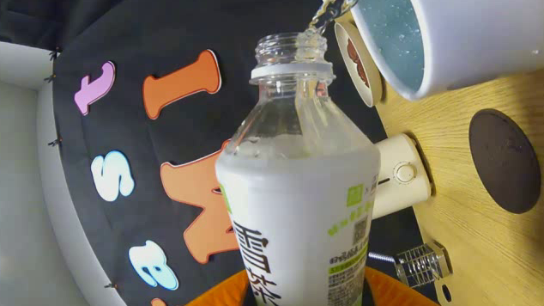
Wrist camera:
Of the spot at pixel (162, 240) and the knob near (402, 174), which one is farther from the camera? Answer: spot at pixel (162, 240)
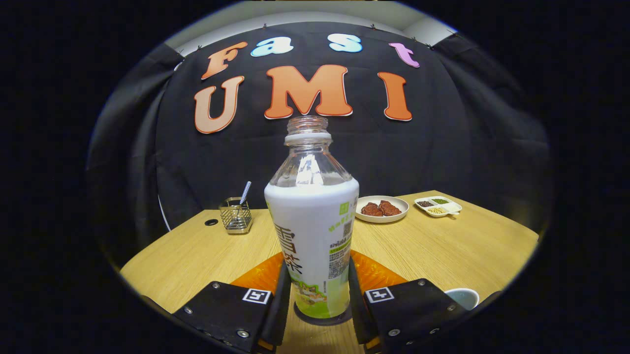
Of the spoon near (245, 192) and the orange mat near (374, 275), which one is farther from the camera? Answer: spoon
